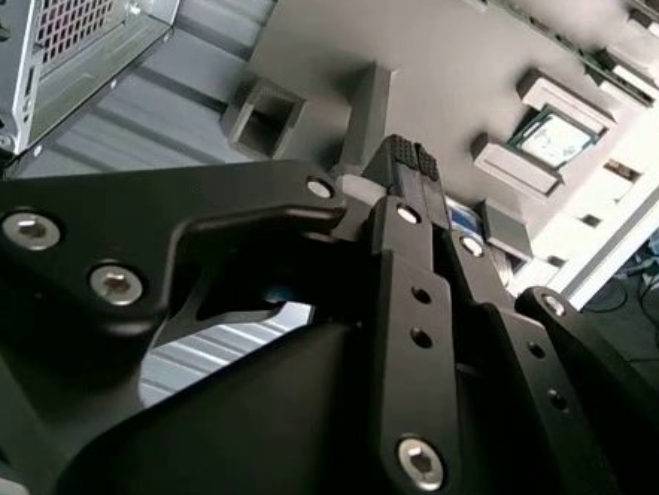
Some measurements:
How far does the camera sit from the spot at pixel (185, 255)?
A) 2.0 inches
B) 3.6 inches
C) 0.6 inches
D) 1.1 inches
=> B
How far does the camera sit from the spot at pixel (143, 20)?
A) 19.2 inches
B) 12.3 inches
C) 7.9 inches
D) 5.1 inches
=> B
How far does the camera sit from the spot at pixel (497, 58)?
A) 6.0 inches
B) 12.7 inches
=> B
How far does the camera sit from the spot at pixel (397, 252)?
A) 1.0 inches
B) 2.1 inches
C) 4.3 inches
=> C
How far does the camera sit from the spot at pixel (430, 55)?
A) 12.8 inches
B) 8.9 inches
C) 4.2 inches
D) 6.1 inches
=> A
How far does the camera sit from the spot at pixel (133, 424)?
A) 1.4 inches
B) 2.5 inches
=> B
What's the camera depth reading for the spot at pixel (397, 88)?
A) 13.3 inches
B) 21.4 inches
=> A
